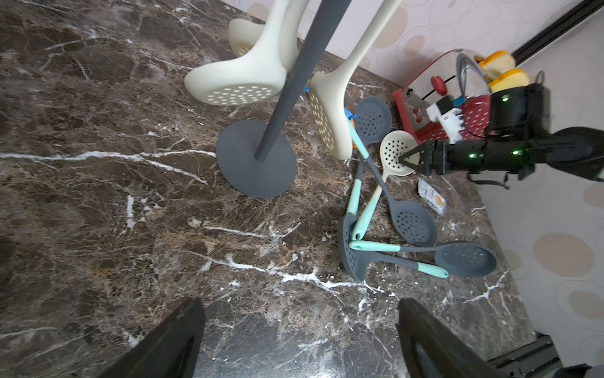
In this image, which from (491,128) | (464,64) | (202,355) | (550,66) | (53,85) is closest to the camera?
(202,355)

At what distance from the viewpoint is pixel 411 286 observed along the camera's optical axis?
0.408 metres

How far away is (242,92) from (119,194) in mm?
196

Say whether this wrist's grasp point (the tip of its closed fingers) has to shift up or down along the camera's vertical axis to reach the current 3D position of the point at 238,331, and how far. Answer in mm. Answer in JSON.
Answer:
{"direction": "down", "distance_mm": 114}

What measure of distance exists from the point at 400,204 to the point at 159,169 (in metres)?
0.450

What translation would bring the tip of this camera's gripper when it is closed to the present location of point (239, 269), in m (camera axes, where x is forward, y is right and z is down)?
(0.190, -0.081, 0.052)

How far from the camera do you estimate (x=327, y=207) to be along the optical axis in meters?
0.388

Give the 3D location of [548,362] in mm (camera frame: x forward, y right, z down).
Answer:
(487, 575, 376)

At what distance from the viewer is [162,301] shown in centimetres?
23.8

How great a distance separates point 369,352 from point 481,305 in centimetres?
34.4

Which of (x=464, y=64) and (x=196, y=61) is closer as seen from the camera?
(x=196, y=61)

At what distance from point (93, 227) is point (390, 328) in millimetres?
438

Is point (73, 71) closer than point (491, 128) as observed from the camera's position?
Yes

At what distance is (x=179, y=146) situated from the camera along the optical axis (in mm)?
310

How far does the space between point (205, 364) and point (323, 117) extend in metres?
0.289

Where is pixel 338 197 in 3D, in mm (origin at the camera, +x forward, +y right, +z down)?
(408, 75, 16)

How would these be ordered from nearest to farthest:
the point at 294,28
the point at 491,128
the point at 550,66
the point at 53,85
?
the point at 294,28 → the point at 53,85 → the point at 491,128 → the point at 550,66

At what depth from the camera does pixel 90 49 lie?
30.4cm

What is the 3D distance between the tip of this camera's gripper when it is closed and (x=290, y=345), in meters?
0.233

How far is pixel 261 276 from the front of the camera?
29.4 cm

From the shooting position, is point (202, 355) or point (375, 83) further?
point (375, 83)

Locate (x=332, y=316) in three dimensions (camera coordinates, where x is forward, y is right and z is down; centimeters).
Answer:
(31.8, 5.0, 18.1)

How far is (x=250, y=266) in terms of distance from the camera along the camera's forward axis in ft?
0.960

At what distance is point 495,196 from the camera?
69.1cm

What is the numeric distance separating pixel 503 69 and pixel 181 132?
28.66 inches

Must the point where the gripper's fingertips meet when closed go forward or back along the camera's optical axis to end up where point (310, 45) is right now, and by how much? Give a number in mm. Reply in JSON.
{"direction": "forward", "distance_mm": 83}

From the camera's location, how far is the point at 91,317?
0.687 feet
